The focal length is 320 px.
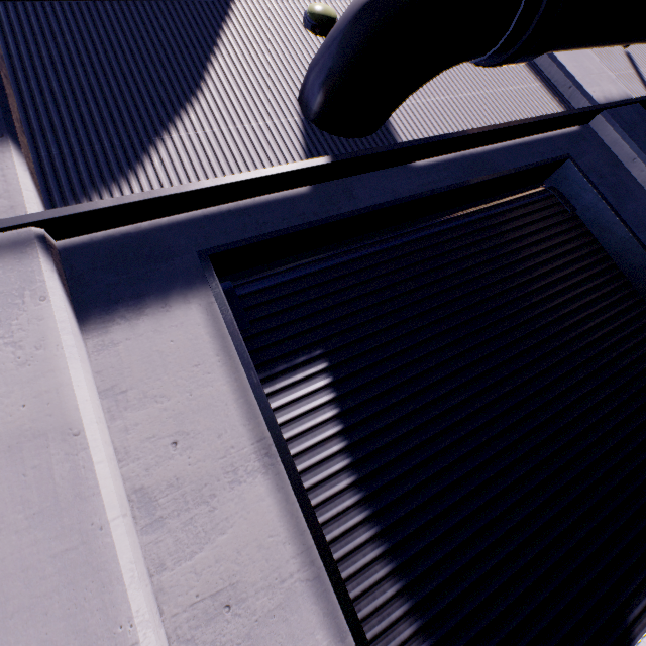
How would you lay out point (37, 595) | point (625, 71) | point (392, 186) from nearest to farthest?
point (37, 595), point (392, 186), point (625, 71)

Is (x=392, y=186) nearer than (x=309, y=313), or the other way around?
(x=309, y=313)

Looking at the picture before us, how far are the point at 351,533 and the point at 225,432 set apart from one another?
1.28 meters

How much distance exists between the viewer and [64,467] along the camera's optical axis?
1.90 m

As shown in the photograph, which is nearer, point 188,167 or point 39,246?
point 39,246

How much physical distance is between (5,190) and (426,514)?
13.7 ft

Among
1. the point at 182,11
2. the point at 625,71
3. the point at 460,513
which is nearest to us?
the point at 460,513

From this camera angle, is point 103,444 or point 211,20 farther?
point 211,20

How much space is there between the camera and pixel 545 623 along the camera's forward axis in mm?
2596

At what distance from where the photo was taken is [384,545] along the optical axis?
255 centimetres

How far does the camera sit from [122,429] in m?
2.21

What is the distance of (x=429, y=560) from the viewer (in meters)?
2.58

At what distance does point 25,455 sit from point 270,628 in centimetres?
180

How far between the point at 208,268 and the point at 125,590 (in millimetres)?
2147

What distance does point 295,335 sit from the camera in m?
3.03

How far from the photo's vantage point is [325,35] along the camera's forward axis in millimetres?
4273

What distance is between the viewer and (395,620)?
7.85 ft

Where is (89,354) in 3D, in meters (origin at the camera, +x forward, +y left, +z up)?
(2.34, 1.69, -0.23)

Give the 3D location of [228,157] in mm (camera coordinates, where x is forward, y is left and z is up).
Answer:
(3242, 947, 1657)

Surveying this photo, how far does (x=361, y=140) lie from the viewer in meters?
3.73

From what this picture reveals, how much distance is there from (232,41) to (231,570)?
5307 mm

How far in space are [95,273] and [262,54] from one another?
11.0 ft

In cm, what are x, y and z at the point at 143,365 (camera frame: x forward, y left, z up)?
(239, 132, -32)
